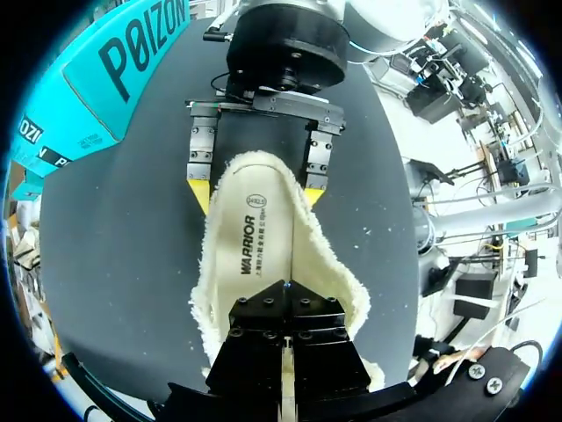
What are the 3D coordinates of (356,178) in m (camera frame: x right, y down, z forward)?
(0.091, -0.049, 0.224)

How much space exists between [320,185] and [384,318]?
0.680 feet

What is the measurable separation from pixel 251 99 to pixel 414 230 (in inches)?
11.13

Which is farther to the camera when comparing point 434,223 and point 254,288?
point 434,223

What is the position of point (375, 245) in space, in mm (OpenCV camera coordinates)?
(114, 38, 217)

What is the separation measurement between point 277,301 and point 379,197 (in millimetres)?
208

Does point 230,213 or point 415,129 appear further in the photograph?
point 415,129

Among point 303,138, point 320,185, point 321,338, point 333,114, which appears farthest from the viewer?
point 303,138

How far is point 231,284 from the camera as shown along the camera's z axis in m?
0.146

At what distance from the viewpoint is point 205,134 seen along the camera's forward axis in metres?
0.125

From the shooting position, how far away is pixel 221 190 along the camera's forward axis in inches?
5.39

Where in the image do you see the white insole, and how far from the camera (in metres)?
[263, 238], 0.155 metres

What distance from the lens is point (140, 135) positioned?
159 mm

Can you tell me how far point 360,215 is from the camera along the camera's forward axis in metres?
0.217

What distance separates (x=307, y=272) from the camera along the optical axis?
0.428 ft

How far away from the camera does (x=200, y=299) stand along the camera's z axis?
7.9 centimetres

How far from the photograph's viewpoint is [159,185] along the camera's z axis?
16.1cm

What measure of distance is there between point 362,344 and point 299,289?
0.622ft
